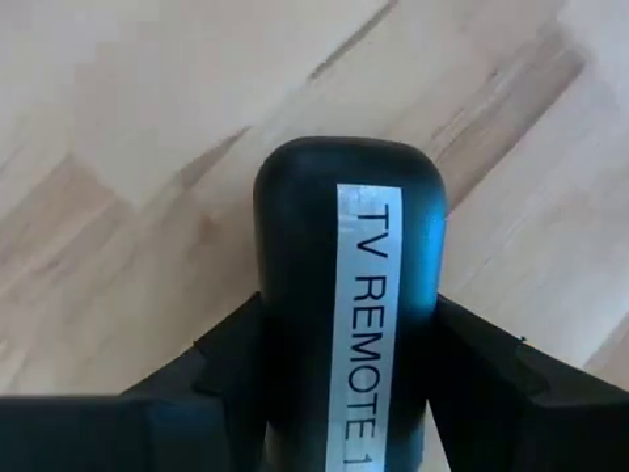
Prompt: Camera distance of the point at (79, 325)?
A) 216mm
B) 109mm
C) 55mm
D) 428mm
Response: B

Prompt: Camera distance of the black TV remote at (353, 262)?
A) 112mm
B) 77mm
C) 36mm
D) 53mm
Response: B

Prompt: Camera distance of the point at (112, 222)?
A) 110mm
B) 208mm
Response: A

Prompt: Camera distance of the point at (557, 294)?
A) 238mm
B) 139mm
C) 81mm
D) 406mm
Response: B

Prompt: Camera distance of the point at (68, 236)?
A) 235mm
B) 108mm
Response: B

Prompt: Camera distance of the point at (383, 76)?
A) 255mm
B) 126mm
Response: B

